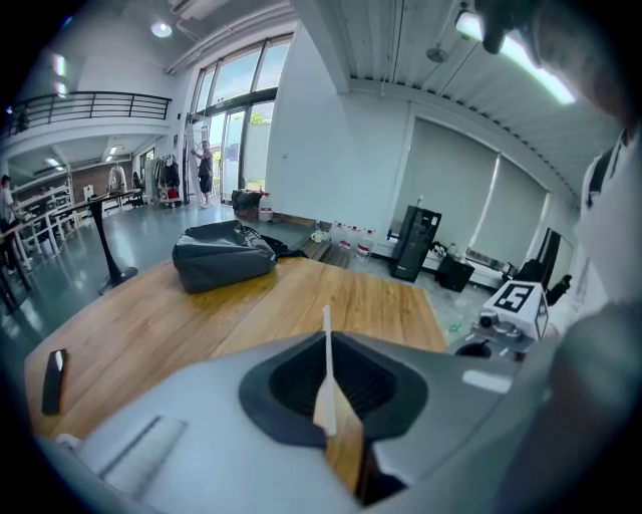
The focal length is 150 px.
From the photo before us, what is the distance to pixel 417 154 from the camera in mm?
1963

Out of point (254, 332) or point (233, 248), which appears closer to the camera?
point (254, 332)

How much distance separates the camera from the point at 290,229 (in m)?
2.48

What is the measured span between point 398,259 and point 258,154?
3.45m

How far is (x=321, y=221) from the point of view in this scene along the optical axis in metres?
2.68

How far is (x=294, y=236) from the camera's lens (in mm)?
2238

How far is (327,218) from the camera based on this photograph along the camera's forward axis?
103.73 inches

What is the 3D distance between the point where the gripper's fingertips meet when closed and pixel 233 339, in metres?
0.28

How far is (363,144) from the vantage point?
79.42 inches

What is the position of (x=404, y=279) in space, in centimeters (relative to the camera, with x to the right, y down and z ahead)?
(122.4, 34.6, 214.0)

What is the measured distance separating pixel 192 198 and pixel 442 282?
20.385 ft

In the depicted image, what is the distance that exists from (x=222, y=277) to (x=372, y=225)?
8.008 ft

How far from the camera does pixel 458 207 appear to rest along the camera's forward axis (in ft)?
6.79

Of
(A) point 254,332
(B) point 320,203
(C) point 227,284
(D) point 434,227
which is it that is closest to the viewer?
(A) point 254,332

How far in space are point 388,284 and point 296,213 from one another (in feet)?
8.24

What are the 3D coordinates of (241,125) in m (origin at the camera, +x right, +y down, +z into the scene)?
(-1.912, -3.015, 2.568)

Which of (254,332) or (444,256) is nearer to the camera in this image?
(254,332)

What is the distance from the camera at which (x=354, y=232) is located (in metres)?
2.47

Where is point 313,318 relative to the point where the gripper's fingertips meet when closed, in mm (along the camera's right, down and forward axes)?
(-36, 102, 254)

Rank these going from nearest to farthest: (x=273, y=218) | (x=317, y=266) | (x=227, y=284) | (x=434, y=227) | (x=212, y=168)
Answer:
(x=227, y=284) < (x=317, y=266) < (x=434, y=227) < (x=273, y=218) < (x=212, y=168)

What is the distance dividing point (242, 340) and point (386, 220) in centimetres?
255.7

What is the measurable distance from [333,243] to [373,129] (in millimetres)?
1999

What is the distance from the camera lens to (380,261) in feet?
8.38

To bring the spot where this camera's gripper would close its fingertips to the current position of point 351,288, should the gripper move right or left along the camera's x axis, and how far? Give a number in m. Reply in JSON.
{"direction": "right", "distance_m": 0.084}

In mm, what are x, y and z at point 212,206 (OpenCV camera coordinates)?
(-2896, -1308, 3277)

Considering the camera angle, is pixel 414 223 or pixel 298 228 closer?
pixel 414 223

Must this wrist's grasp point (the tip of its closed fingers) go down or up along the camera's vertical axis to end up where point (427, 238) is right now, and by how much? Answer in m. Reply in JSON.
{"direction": "up", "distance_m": 0.305}
